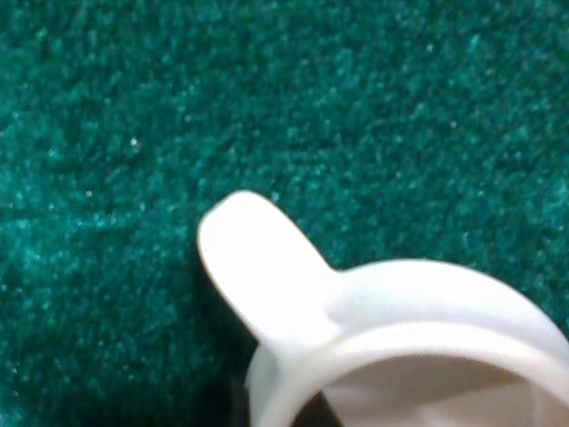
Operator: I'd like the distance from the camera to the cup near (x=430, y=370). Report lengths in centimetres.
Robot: 12.4 cm
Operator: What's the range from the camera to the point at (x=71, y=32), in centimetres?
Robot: 11.8 cm
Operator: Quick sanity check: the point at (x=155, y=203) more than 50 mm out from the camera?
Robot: Yes
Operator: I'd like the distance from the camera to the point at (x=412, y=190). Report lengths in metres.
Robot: 0.128 m
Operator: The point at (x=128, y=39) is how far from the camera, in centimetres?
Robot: 11.9 cm
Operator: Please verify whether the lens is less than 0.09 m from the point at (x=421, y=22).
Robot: No
